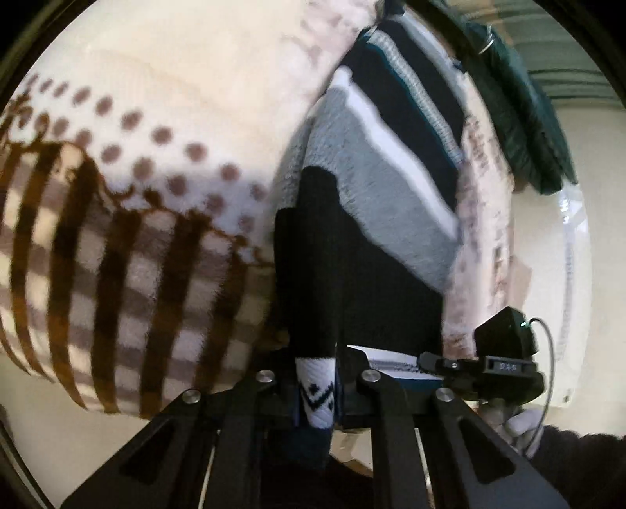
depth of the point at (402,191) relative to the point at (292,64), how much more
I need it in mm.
About 70 mm.
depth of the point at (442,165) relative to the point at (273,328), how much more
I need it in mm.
About 100 mm.
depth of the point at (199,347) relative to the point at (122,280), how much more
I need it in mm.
About 24 mm.
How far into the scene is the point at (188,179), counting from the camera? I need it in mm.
About 99 mm.
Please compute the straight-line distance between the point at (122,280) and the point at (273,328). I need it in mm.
About 86 mm.
